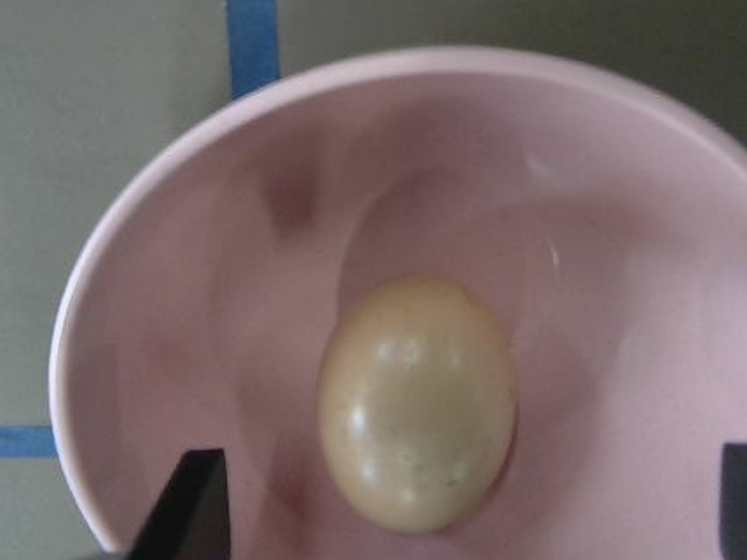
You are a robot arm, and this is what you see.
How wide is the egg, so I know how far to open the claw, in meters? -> 0.043
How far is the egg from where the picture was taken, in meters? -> 0.168
